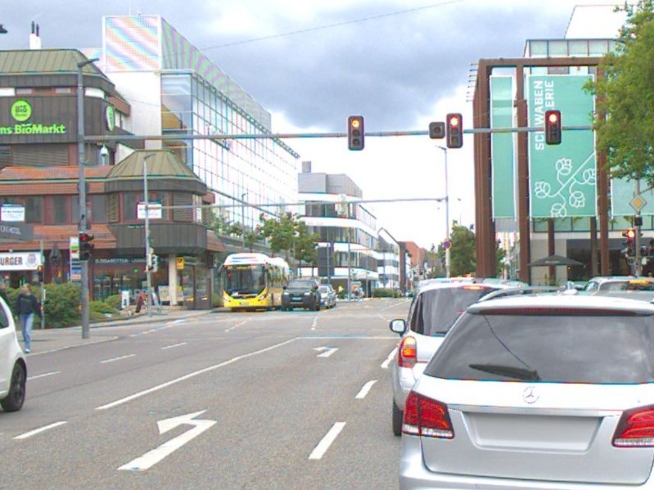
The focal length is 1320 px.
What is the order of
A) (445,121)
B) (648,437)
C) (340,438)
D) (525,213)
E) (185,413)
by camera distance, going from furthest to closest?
(525,213) > (445,121) > (185,413) > (340,438) > (648,437)

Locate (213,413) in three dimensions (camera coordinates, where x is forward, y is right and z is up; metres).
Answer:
(15.65, -1.32, -1.87)

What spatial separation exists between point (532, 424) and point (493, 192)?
6483 cm

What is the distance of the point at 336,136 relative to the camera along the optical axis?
41.5m

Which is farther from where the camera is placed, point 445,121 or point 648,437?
point 445,121

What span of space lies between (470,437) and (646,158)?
26.4 meters

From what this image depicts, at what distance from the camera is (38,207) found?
82.0 metres

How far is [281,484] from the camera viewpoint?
10.2 m

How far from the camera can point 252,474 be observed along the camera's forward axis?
35.7 feet

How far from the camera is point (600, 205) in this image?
7306 centimetres

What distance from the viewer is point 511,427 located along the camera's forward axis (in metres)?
6.66

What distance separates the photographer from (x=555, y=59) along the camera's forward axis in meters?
70.7

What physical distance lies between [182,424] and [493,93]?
192 feet

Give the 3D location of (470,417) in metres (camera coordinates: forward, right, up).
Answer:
(6.78, 0.74, -0.85)

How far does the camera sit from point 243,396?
17.9m

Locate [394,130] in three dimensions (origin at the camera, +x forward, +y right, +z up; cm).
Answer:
(4103, 208, 337)

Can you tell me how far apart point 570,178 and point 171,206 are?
2433cm

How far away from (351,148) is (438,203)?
3065cm

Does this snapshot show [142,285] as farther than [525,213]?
Yes

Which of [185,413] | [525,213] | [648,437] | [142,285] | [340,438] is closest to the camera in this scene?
[648,437]

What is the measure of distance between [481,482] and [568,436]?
0.51m

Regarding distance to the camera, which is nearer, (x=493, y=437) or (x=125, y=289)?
(x=493, y=437)

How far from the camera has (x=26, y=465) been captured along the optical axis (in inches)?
449
